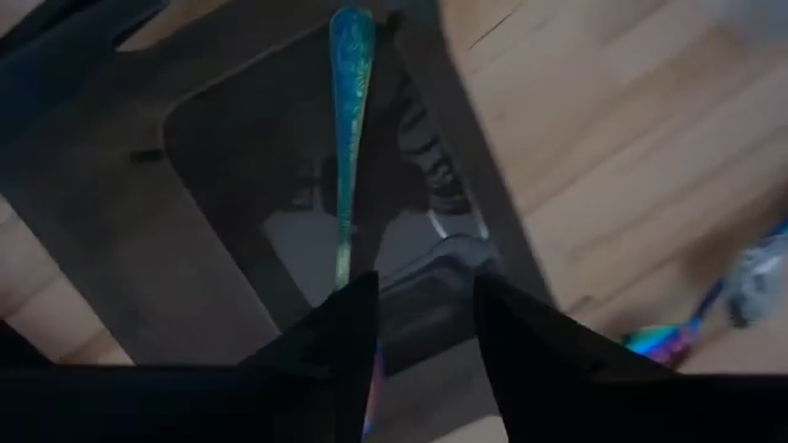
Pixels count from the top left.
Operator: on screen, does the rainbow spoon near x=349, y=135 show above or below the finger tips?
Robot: Above
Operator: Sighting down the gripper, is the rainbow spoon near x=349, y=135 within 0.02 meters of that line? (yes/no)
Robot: No
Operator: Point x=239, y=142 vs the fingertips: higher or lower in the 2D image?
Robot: Higher
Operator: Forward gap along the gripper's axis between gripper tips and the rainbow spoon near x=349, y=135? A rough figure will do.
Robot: Approximately 0.09 meters
